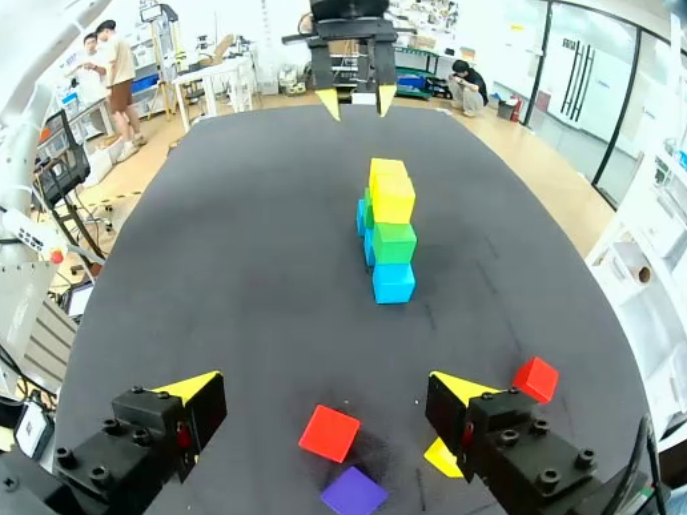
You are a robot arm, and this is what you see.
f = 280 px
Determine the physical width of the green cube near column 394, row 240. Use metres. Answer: Approximately 0.034 m.
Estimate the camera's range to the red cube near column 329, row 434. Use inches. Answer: Approximately 6.2 in.
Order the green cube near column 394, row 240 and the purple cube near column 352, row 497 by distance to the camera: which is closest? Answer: The purple cube.
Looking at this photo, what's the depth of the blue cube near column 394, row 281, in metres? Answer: Approximately 0.235 m.
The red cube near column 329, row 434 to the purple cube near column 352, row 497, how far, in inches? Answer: Approximately 1.7 in.
